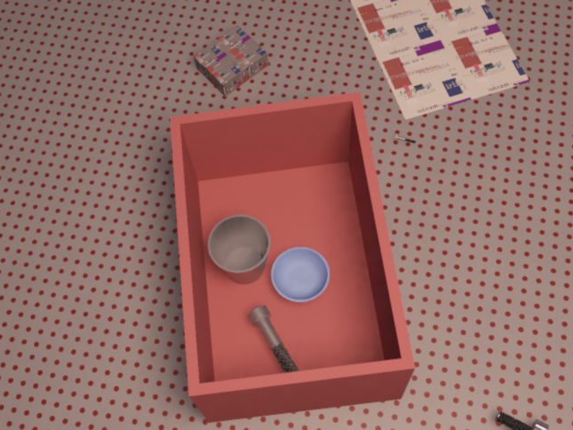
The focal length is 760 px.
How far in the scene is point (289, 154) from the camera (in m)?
1.140

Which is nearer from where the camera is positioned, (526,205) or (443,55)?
(526,205)

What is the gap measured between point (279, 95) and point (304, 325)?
0.390 m

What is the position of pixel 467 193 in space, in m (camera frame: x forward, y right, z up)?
(1.155, 0.271, 0.033)

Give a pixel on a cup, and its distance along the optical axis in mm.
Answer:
(240, 248), 1124 mm

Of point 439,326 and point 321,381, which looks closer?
point 321,381

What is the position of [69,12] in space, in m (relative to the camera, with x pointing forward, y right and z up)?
(1.338, -0.384, 0.359)

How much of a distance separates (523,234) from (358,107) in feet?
1.034

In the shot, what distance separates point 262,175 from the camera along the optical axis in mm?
1179

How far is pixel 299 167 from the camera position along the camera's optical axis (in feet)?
3.877

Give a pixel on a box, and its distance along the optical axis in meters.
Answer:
(231, 60), 1.234 meters

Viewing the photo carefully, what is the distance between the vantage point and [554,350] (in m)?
1.049

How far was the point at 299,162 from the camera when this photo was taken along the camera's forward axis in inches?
45.92

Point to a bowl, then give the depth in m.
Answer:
(300,274), 1.103 m

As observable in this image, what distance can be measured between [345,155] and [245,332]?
12.14 inches

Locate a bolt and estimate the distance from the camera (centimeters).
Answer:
[518,424], 98.5 centimeters

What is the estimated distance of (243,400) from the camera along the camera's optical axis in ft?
3.042

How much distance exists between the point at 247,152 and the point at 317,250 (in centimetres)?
17.6

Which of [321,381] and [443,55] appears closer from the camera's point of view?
[321,381]

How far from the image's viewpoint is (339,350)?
41.64 inches

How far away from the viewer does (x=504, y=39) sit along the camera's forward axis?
1.270 meters
